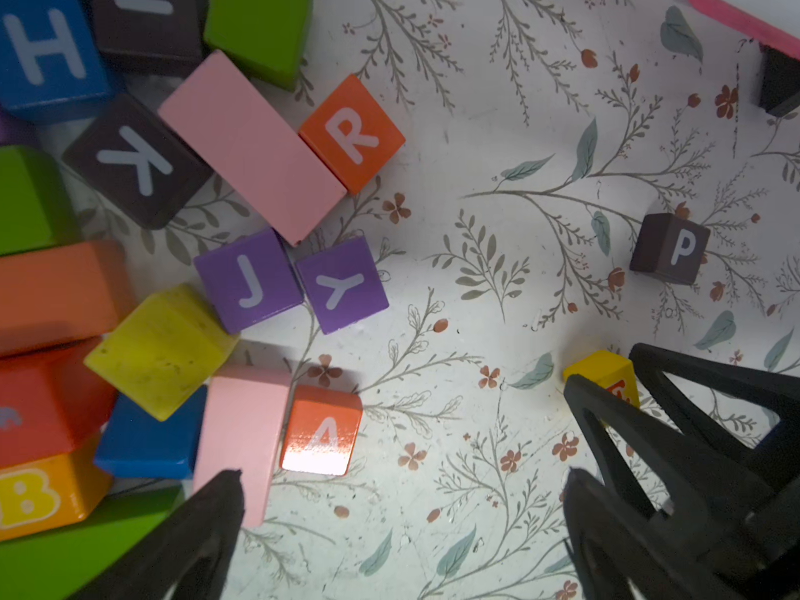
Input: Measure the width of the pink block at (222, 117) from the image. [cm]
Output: 2.9
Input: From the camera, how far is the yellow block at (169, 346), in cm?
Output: 11.0
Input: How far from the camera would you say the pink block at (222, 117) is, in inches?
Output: 4.6
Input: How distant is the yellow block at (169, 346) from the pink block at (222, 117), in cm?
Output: 7.5
